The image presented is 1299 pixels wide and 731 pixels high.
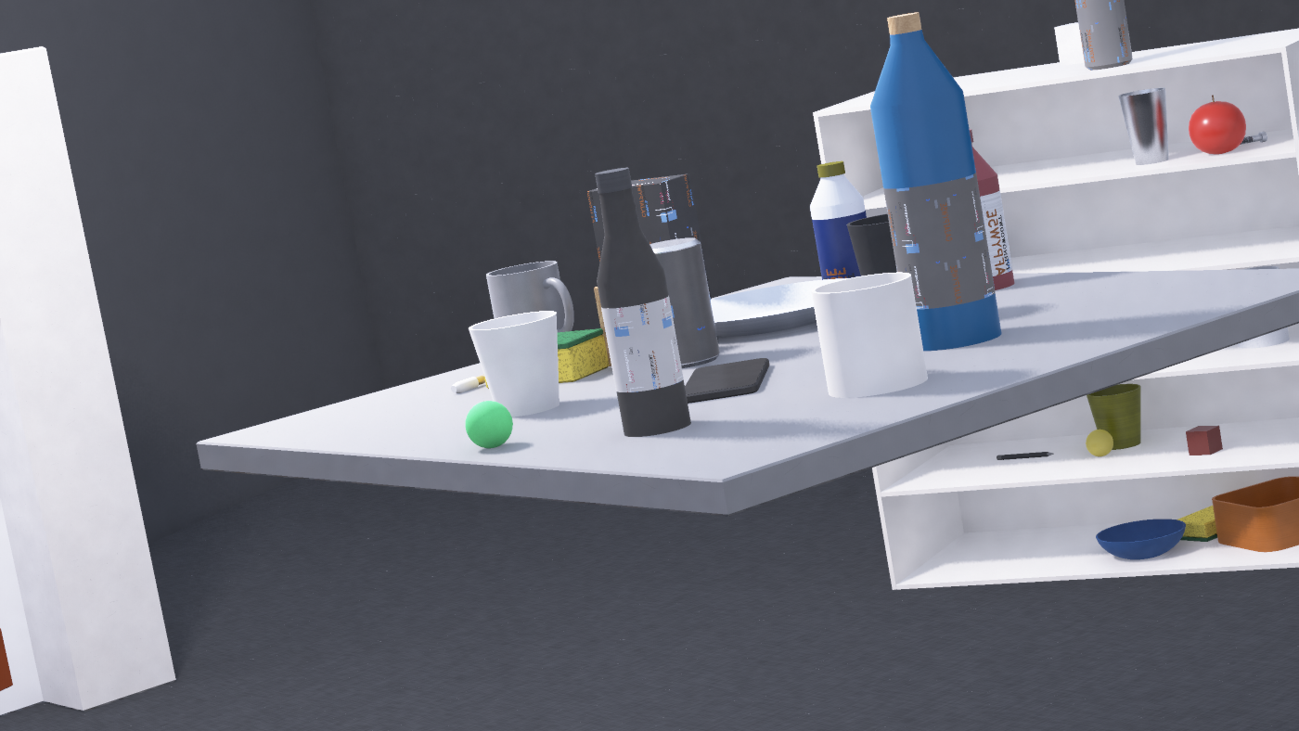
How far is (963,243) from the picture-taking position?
2.677m

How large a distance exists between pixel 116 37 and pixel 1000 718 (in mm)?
3082

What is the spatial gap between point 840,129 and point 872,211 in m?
0.162

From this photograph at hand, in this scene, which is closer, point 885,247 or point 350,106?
point 885,247

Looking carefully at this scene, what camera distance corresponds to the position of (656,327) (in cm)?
250.0

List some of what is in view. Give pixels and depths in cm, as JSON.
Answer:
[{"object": "bottle", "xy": [932, 192], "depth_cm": 266.6}]

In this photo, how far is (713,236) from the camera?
646.3 cm

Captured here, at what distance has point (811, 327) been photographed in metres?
2.982

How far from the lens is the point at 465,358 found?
6.818 meters

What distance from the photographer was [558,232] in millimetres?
6636

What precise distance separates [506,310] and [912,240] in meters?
0.582

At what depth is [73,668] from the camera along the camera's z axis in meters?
4.674

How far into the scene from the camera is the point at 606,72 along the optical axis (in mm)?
6495

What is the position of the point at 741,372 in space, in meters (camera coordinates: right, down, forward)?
(0.087, 0.007, 2.715)

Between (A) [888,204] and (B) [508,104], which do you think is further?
(B) [508,104]

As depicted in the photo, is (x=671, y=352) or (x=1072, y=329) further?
(x=1072, y=329)

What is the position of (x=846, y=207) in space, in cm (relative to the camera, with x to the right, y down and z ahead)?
(21.7, -17.4, 317.0)

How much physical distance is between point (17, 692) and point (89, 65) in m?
1.732
